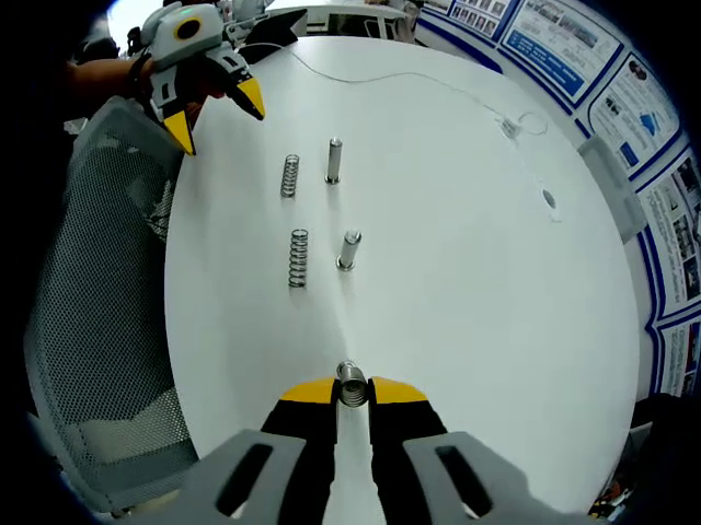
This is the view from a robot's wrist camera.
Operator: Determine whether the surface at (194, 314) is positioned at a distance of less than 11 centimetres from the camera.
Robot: no
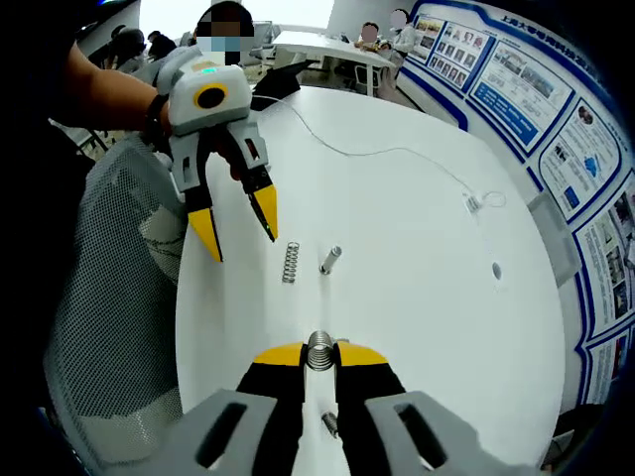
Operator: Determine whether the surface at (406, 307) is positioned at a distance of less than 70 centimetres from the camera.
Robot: yes
